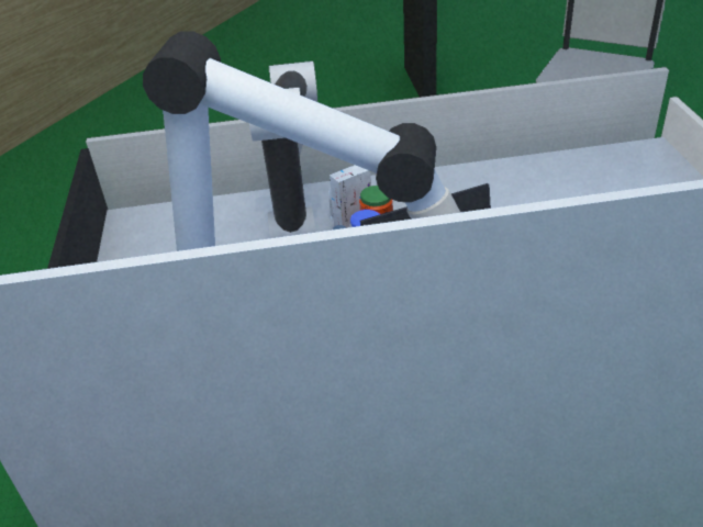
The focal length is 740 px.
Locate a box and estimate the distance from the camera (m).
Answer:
[347, 192], 1.791 m

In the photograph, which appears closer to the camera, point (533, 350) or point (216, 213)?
point (533, 350)

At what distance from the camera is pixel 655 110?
2189 millimetres

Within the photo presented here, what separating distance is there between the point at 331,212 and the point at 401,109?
0.387 metres

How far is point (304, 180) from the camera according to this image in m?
2.160

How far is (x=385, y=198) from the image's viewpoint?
5.670 feet

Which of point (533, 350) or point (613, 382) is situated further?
point (613, 382)

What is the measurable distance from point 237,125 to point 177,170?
0.905 metres

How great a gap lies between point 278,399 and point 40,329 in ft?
1.221

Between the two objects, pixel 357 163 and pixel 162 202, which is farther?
pixel 162 202

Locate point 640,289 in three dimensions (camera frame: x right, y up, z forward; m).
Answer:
(0.450, -0.040, 1.156)

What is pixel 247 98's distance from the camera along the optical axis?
106.5 cm

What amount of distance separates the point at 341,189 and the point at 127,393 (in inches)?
31.83

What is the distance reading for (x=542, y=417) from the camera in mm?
1317

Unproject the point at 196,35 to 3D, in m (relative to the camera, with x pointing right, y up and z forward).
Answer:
(-0.225, 0.330, 1.079)

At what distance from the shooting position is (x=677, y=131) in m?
2.078

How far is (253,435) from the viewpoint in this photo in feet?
4.038

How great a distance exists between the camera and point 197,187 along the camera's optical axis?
3.833 ft
